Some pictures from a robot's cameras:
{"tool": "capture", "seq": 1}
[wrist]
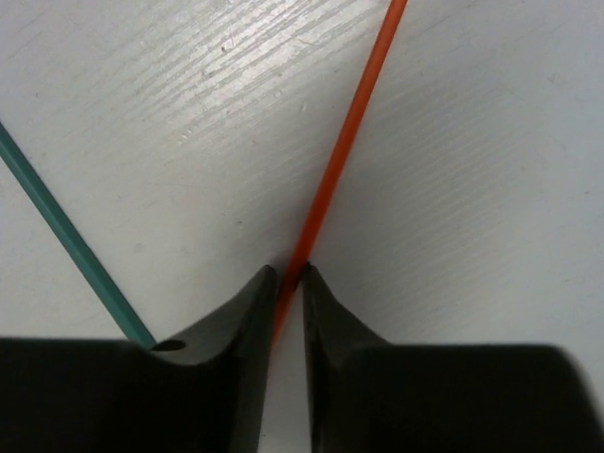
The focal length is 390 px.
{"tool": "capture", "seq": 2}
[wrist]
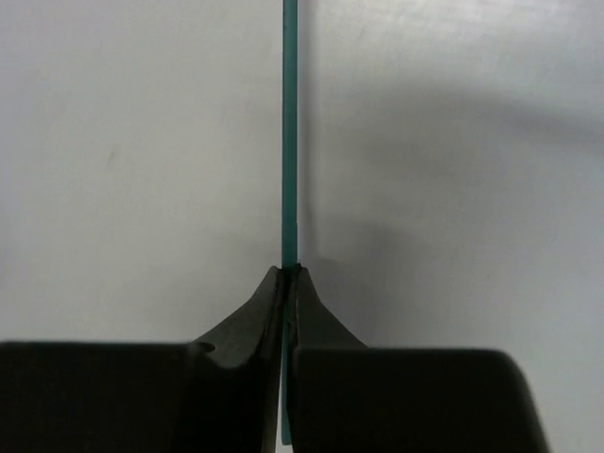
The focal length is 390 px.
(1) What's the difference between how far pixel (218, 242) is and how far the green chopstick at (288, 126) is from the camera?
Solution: 2.9cm
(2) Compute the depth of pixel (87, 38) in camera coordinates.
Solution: 15.3cm
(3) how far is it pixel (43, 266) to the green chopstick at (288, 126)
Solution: 15.7cm
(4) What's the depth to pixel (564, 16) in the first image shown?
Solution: 11.7cm
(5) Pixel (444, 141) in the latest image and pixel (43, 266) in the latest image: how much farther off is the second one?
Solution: 7.4cm
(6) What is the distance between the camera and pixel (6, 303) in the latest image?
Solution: 22.5cm
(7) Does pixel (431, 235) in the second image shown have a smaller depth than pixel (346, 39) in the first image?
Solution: No
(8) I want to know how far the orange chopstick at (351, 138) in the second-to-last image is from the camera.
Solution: 13.1cm
